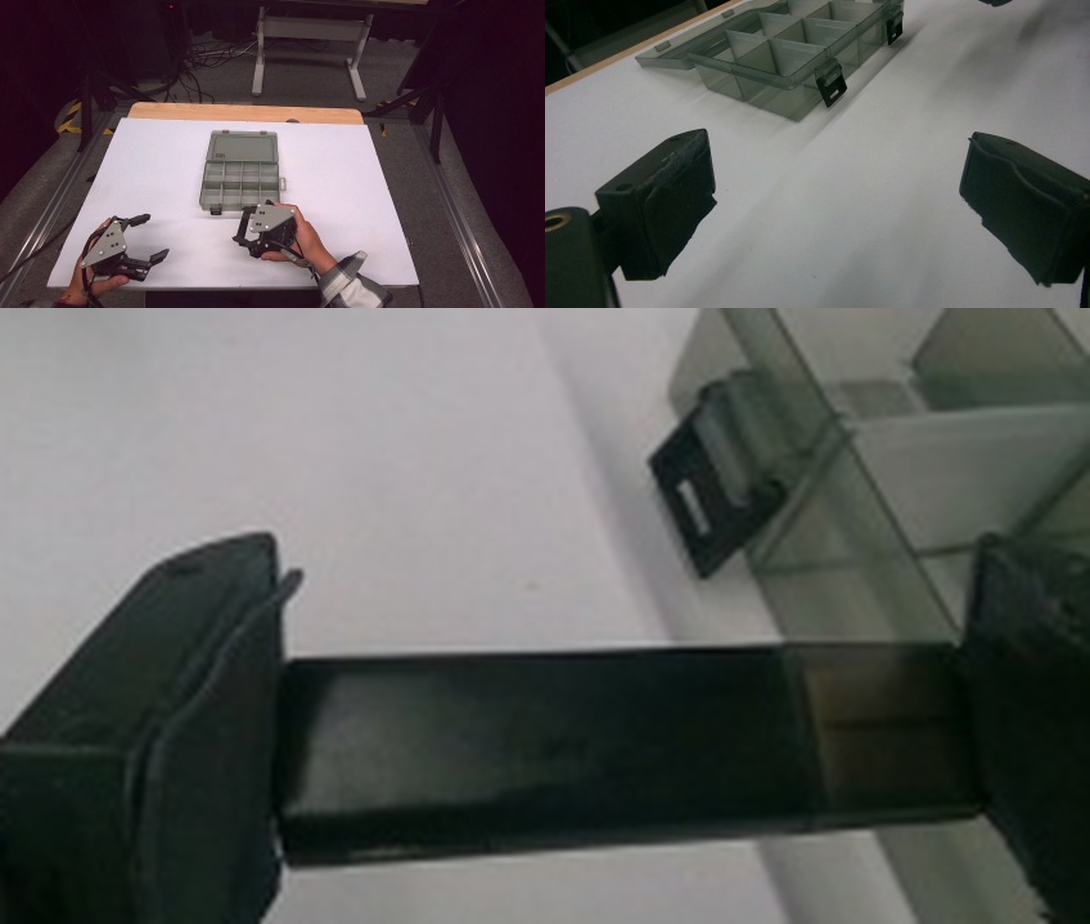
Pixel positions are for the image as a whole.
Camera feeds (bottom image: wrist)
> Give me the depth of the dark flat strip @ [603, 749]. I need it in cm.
8.6 centimeters.
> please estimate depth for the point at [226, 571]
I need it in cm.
8.3 centimeters.
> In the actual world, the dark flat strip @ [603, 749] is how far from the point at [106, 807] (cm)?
3.7 centimeters.
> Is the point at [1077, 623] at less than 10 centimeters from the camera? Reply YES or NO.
YES.
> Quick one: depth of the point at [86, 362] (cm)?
20.6 centimeters.
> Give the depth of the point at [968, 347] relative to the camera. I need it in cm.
23.7 centimeters.
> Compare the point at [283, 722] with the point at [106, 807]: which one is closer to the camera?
The point at [106, 807].
